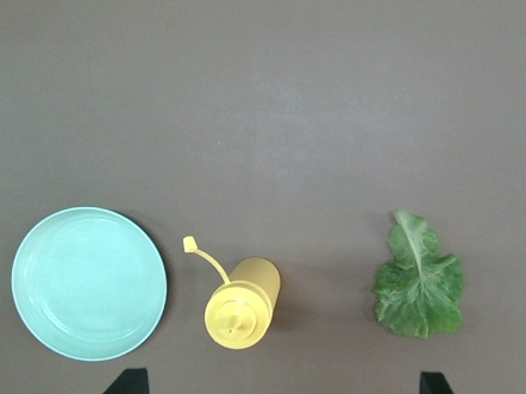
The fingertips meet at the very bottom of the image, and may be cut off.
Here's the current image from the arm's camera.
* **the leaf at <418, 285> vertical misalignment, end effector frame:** 8 cm down.
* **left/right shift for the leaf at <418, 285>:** 14 cm to the right.
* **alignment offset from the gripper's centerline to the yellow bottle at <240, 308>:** 6 cm to the left / 6 cm down.
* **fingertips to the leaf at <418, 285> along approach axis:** 41 cm.
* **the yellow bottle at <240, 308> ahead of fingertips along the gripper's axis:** 27 cm.
